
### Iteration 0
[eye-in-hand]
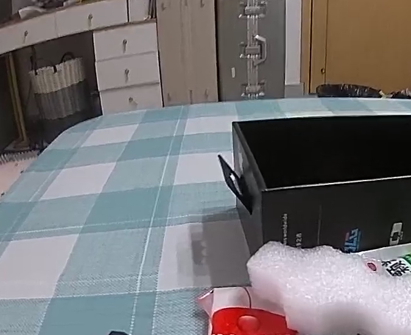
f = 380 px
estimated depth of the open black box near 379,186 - 18.1 centimeters.

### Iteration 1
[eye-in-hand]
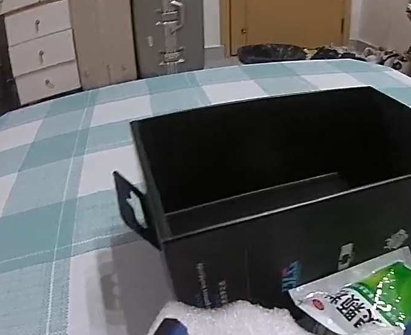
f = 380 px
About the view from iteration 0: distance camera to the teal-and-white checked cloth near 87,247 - 28.3 centimeters.
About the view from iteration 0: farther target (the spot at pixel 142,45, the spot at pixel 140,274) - The spot at pixel 142,45.
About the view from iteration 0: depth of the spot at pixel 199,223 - 29.8 centimeters.
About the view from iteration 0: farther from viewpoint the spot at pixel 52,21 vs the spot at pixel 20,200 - The spot at pixel 52,21.
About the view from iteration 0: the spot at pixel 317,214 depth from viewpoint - 18.5 centimeters.
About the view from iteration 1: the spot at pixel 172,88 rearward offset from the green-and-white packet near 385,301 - 38.1 centimeters.
